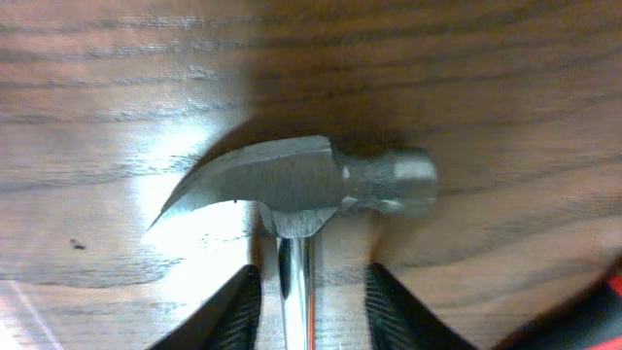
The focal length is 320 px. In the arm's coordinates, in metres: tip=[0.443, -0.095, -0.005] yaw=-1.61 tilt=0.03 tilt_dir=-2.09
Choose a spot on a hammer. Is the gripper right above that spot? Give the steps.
Hammer: at (307, 183)
Where the gripper would land: (307, 289)
Offset right in the picture ≈ -0.001 m
Offset up in the picture ≈ 0.042 m
Picture right, in the arm's axes = (cos(yaw), sin(yaw)) = (cos(-1.61), sin(-1.61)) = (-0.039, -0.999)
Picture up, in the arm's axes = (-sin(yaw), cos(yaw)) = (0.999, -0.039)
Move = offset right × picture right + offset up × picture up = -0.001 × (-0.039, -0.999) + 0.042 × (0.999, -0.039) = (0.042, -0.001) m
Goal = tip + move = (0.443, -0.095) + (0.042, -0.001) = (0.485, -0.096) m
Distance to move = √(0.042² + (-0.001)²) = 0.042 m
Lined up (within 0.02 m)? 0.042 ≥ 0.02, so no
